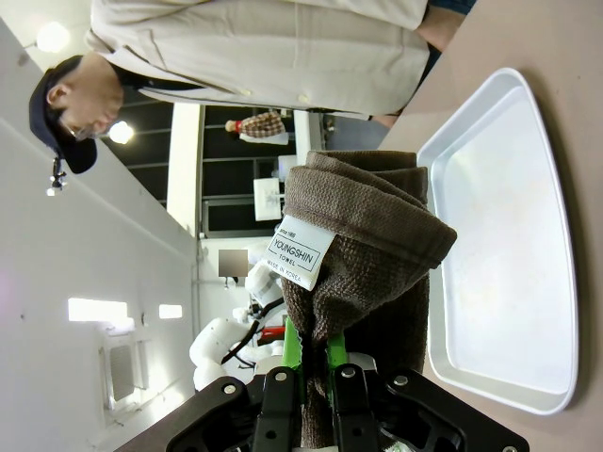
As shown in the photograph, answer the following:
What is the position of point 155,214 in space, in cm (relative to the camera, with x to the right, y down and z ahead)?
(-188.6, -24.0, 418.8)

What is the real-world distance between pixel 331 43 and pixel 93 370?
2.812m

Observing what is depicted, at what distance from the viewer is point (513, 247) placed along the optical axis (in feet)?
1.100

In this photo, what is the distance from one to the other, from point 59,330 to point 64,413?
0.593 metres

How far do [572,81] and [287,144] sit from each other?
5.293 metres

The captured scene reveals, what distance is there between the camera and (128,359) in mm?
2926

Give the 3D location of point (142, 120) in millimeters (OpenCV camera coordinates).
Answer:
(-2651, -1882, 5120)

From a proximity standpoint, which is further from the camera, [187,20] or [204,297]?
[204,297]

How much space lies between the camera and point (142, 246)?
3677mm

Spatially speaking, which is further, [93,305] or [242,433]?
[93,305]

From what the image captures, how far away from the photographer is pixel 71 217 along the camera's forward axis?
219.3 cm

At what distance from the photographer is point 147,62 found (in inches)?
20.90

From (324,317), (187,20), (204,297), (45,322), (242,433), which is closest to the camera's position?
(242,433)

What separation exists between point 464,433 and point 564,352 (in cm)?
28.3

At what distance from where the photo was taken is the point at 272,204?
5.164 m

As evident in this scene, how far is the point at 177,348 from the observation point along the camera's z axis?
14.735 feet

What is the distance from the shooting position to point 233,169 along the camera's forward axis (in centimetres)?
531.9

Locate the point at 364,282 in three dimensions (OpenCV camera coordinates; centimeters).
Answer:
(2.0, 1.6, 10.9)

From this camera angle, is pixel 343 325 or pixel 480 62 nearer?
pixel 343 325

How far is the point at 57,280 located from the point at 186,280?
3364 millimetres

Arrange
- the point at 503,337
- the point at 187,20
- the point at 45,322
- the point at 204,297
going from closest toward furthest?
the point at 503,337
the point at 187,20
the point at 45,322
the point at 204,297

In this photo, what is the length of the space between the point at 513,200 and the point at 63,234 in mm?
2632

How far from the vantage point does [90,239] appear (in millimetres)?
2501
